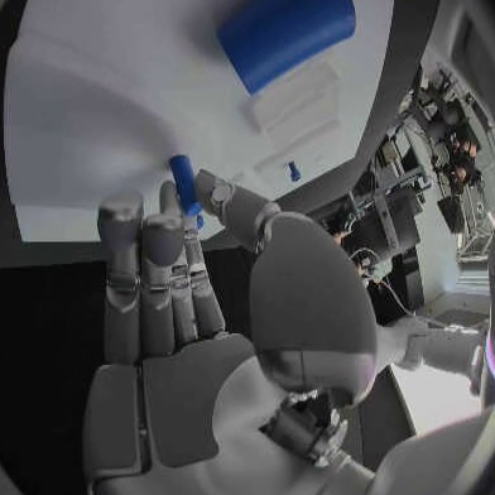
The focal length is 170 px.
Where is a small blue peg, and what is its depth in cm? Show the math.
Location: (184, 177)
Opposite edges: (179, 156), (191, 216)
Apparent size = √((191 - 179)² + (216 - 156)²) = 61 px
Physical size ≈ 4.6 cm
Depth = focal length × physical size / apparent size = 170 × 4.6 / 61 = 12.8 cm
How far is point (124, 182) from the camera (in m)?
0.149
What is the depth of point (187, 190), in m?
0.121
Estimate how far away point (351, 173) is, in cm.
36.9
